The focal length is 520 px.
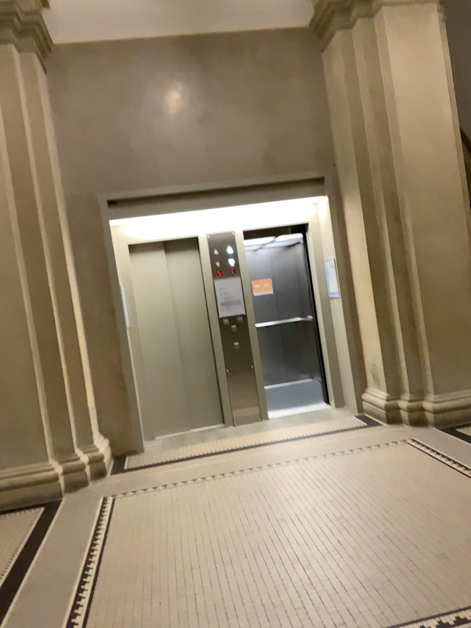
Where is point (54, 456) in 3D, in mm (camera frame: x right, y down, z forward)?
(-1590, 1315, 4609)

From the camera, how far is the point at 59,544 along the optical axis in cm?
338

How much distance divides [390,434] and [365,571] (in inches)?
84.8

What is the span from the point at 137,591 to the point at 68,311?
279 centimetres

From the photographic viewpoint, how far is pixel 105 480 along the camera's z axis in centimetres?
444

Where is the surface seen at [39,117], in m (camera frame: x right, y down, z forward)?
(-1.78, -1.73, 4.78)

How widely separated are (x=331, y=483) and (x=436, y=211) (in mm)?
2737

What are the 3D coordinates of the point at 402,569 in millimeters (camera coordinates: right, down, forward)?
(830, 1296, 2586)

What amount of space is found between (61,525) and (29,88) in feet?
12.2

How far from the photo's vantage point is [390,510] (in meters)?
3.25

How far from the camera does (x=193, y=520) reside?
3.50 meters

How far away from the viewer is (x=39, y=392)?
454 centimetres

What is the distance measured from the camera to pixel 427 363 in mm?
4934

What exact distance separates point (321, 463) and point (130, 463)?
5.96 feet

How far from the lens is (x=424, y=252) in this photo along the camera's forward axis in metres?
4.94

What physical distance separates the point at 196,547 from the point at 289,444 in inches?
75.7

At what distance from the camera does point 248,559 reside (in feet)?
9.44

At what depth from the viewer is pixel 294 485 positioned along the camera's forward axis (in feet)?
12.6
